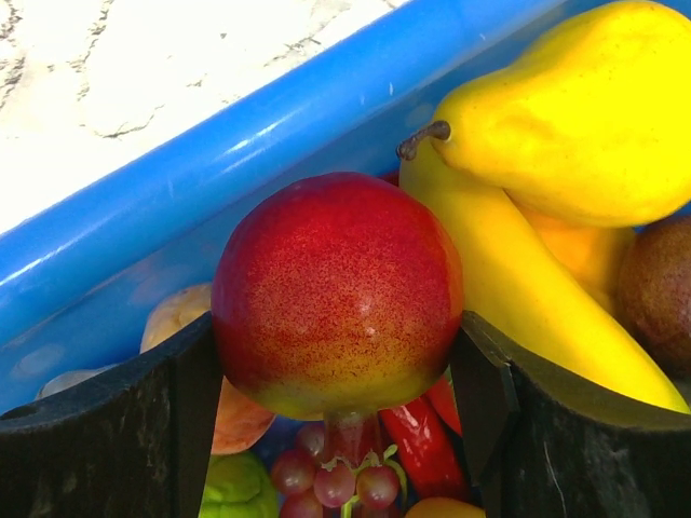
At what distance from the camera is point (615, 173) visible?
0.126 m

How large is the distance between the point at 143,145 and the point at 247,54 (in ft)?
0.213

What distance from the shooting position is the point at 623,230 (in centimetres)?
17.2

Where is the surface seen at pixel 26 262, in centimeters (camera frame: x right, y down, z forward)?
(-6.2, 0.1, 9.2)

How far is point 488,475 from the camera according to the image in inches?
4.07

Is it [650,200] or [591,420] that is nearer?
[591,420]

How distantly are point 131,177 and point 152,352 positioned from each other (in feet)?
0.129

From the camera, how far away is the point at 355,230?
0.375ft

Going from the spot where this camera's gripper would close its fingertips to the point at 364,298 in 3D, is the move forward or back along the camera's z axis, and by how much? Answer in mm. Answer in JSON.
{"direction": "back", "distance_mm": 40}

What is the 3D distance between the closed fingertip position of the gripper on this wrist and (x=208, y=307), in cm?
5.1

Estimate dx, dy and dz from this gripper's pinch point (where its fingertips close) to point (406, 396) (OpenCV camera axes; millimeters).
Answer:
(17, 15, -31)

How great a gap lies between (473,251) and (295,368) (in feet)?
0.241

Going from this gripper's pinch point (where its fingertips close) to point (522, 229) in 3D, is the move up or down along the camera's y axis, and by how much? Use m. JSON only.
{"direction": "up", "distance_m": 0.029}

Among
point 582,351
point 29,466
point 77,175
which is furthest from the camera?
point 77,175

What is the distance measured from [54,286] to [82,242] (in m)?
0.011

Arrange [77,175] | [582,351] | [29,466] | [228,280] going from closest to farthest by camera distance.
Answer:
[29,466], [228,280], [582,351], [77,175]

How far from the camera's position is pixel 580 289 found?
146 millimetres

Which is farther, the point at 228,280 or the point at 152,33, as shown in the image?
the point at 152,33

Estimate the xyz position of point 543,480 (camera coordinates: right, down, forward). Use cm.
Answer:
(3.2, 3.6, 7.4)

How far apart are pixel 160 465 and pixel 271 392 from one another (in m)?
0.030

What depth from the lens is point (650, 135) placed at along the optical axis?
0.122 m

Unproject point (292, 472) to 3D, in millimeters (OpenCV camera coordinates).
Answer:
(-22, 89, 196)

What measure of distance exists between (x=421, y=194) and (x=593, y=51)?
67mm

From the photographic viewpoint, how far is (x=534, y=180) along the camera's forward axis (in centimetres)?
13.0

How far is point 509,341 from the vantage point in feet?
0.363

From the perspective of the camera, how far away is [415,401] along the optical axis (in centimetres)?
20.8

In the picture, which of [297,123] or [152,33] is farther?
[152,33]
